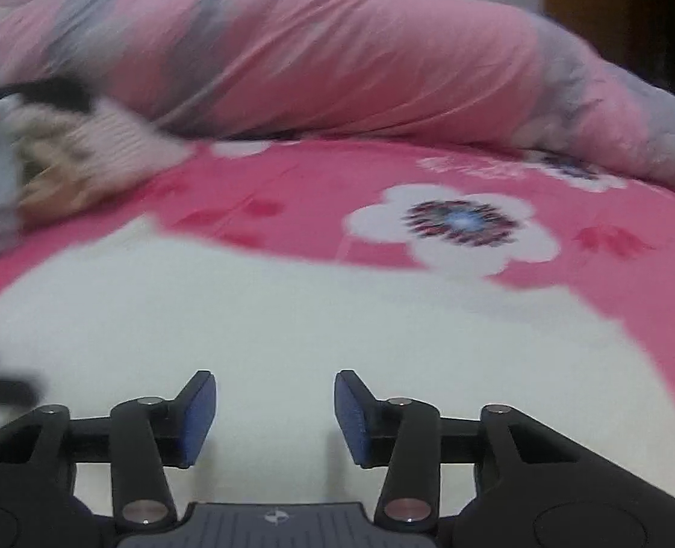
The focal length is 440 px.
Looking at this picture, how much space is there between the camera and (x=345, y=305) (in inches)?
10.72

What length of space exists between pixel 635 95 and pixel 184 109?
3.089ft

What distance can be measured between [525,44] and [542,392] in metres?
0.700

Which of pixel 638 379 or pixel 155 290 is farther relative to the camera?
pixel 155 290

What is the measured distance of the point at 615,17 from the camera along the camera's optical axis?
6.038 feet

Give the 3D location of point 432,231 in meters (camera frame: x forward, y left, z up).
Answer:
(0.490, -0.104, 0.047)

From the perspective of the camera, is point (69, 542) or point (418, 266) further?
point (418, 266)

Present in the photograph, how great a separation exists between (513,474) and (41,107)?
64.2 cm

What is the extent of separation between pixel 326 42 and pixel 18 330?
0.617 metres

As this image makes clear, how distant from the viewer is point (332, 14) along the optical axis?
2.104 ft

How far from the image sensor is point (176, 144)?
705 millimetres

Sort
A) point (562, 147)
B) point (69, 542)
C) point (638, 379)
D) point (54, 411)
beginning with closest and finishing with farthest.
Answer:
point (69, 542) → point (54, 411) → point (638, 379) → point (562, 147)

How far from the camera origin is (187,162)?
26.35 inches

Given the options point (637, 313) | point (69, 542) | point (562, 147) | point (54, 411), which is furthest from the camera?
point (562, 147)

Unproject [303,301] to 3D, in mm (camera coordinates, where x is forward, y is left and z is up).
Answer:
(273, 21, -16)

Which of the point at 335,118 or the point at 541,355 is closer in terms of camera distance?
the point at 541,355

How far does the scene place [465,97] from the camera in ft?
2.302

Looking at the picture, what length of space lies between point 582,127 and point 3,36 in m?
1.125

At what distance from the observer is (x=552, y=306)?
28.5 centimetres

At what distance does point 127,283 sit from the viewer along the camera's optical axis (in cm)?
27.9

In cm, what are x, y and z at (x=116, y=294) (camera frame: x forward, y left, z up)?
(26.6, 14.1, -1.3)

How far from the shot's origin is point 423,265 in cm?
42.1

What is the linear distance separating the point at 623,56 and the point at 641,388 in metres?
2.630
